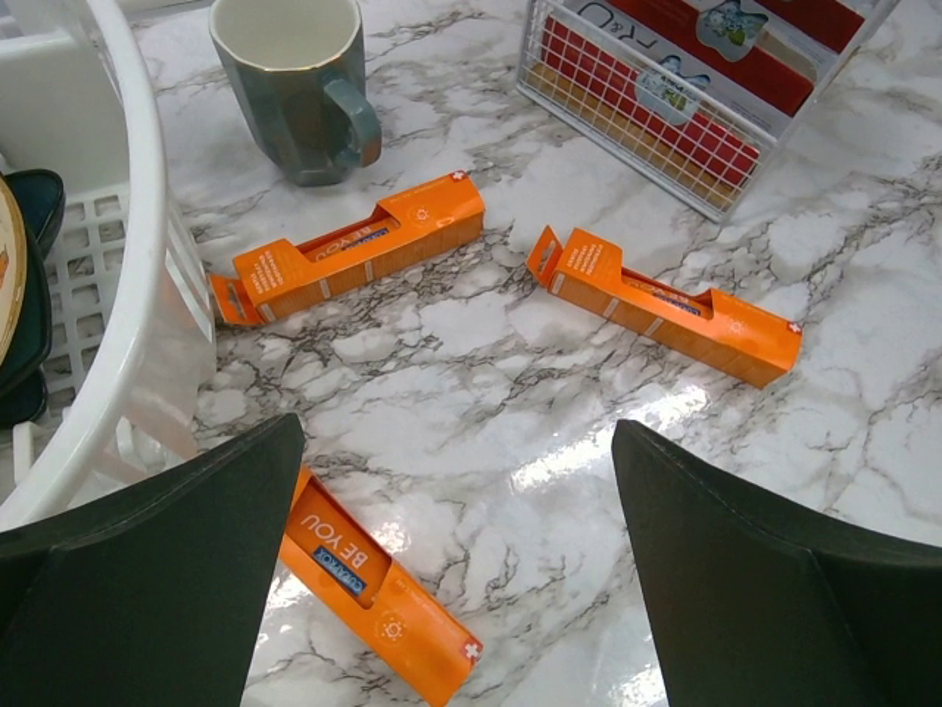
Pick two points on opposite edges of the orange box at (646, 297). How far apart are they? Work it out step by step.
Physical size ≈ 17.6 cm
Edge pixels: (535, 248), (793, 363)
Size in the image = sqrt((793 - 535)^2 + (363 - 248)^2) = 282 px
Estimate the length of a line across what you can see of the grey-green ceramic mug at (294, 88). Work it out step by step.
Physical size ≈ 7.6 cm
Edge pixels: (237, 98), (365, 76)
Size in the image = sqrt((365 - 237)^2 + (98 - 76)^2) = 130 px
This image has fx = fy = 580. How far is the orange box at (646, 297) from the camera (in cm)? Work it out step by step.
Depth = focal length * physical size / size in the image = 580 * 17.6 / 282 = 36.2 cm
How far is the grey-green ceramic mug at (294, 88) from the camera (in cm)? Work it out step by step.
Depth = focal length * physical size / size in the image = 580 * 7.6 / 130 = 33.9 cm
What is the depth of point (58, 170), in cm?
36.5
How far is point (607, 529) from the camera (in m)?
0.337
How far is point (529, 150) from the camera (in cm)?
44.1
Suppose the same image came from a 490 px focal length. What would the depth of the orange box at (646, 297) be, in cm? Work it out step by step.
Depth = focal length * physical size / size in the image = 490 * 17.6 / 282 = 30.6 cm
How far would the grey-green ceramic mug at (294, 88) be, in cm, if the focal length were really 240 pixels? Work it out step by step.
Depth = focal length * physical size / size in the image = 240 * 7.6 / 130 = 14.0 cm
